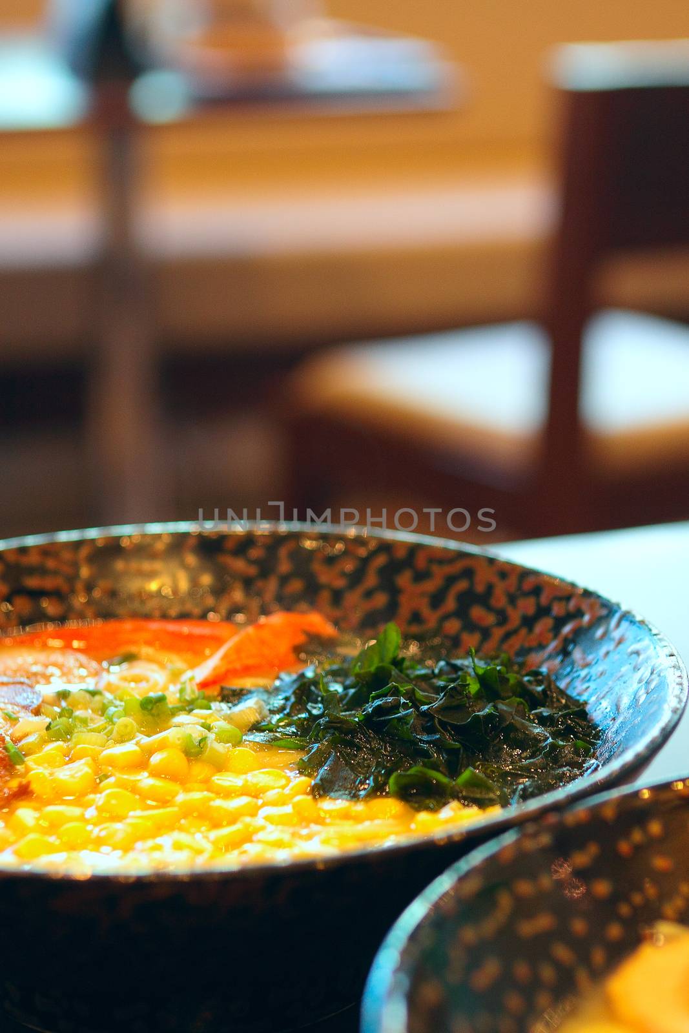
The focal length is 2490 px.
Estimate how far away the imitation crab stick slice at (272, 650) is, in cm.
69.3
